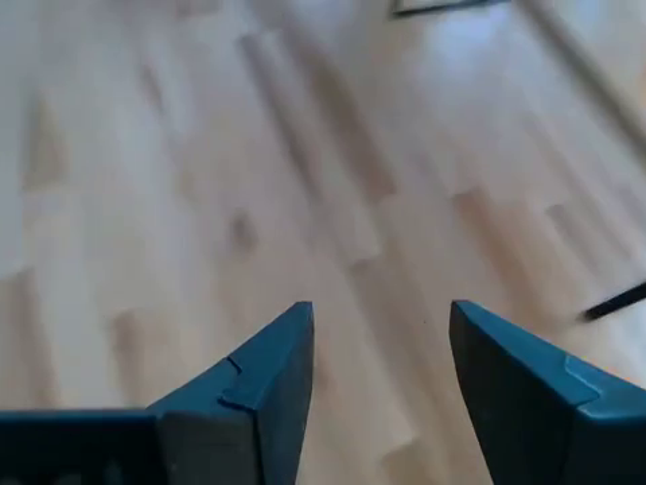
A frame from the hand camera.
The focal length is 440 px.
> Give an estimate of the distance between the surface at x=222, y=53 and the surface at x=520, y=65. (Unit: centimetres) Tell me briefly.
Roughly 34.3 centimetres in a straight line.
> Camera distance of the surface at x=520, y=65 in centimetres? Tell me briefly.
I'd estimate 50.7 centimetres.
> Depth check: is the surface at x=563, y=120 in front of the surface at x=338, y=439 from the camera's point of view?
No.
> Depth to the surface at x=365, y=45, please. (Unit: centimetres) Tell me briefly.
That's 48.6 centimetres.
